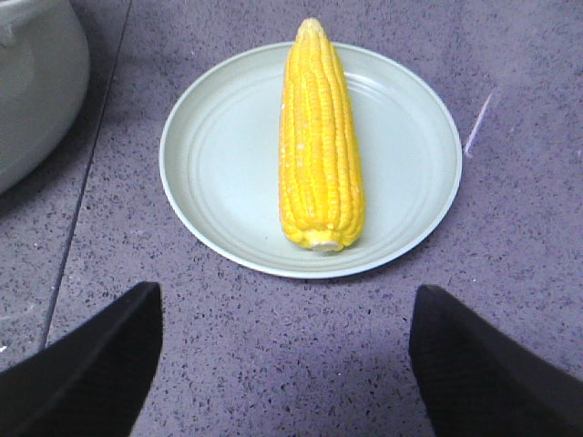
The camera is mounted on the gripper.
**Question:** In the photo, does the green plate @ (x=219, y=174) appear to the left of the hand? Return JSON.
**Answer:** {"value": true}

**Question:** What's the forward offset of the green plate @ (x=219, y=174) from the fingertips along the tool axis? (in inches) Round it. Return JSON.
**Answer:** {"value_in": 8}

